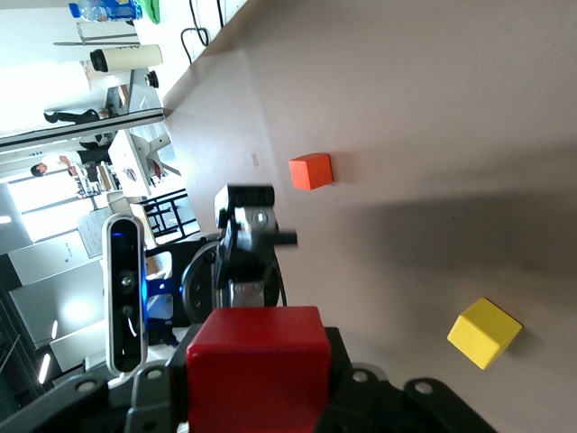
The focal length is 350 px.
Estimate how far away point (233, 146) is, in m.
0.86
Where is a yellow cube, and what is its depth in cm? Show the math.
Position in the image: (485, 331)
Opposite edges: (464, 353), (502, 309)
Span in pixels = sqrt((502 - 464)^2 + (353 - 309)^2) = 58 px
Real span ≈ 6.6 cm
Depth = focal length * real span / span in pixels = 350 * 6.6 / 58 = 39.8 cm
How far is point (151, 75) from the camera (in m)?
1.27
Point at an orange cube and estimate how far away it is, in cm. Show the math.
Position in the image: (311, 170)
Opposite edges: (291, 175), (333, 168)
Span in pixels = sqrt((333 - 291)^2 + (175 - 168)^2) = 43 px
Real span ≈ 6.9 cm
Depth = focal length * real span / span in pixels = 350 * 6.9 / 43 = 56.2 cm
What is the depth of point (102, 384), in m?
0.11
